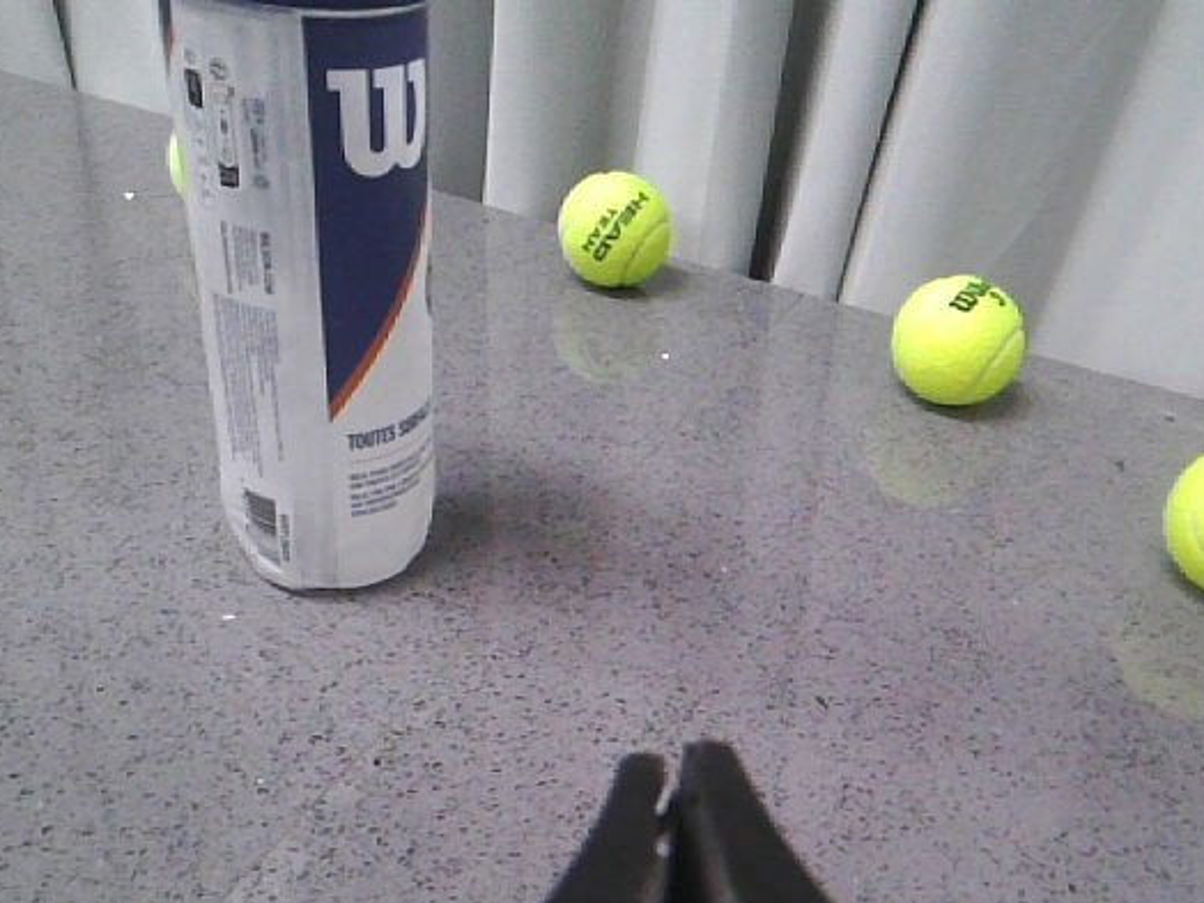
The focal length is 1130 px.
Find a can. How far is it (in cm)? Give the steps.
Position in the image: (297, 97)
Endpoints: (199, 295), (427, 291)
Apparent size = sqrt((427 - 199)^2 + (295 - 291)^2) = 228 px
Real size ≈ 6.7 cm
Distance from the camera = focal length * real size / apparent size = 1130 * 6.7 / 228 = 33.2 cm
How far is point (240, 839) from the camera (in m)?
0.32
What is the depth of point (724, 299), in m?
0.68
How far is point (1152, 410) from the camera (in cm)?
62.4
